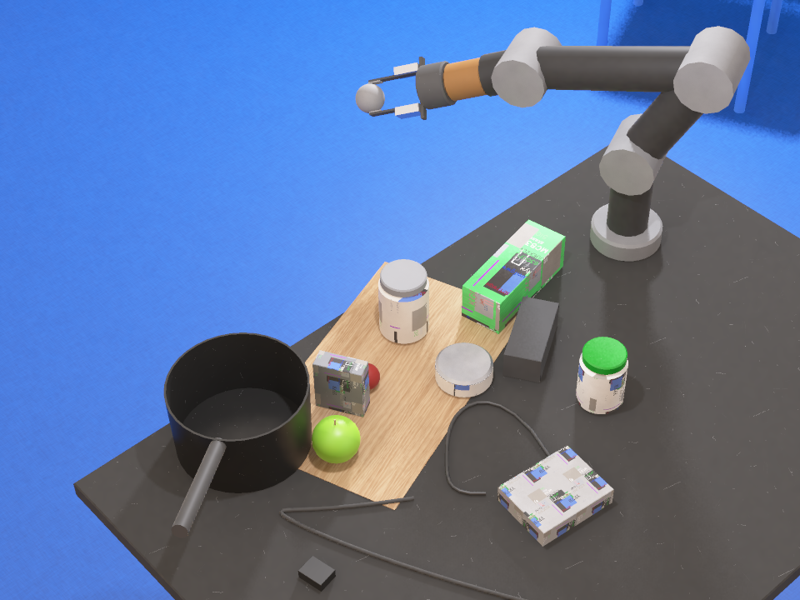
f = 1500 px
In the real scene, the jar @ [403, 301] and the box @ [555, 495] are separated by 0.4 meters, point to point.
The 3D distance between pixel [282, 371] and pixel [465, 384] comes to 0.3 meters.
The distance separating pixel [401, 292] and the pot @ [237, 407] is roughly 0.3 meters.
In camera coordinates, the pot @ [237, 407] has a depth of 2.2 meters.
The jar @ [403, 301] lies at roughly 2.2 meters from the camera.
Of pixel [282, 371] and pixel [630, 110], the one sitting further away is pixel [630, 110].
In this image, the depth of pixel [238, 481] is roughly 2.0 meters.
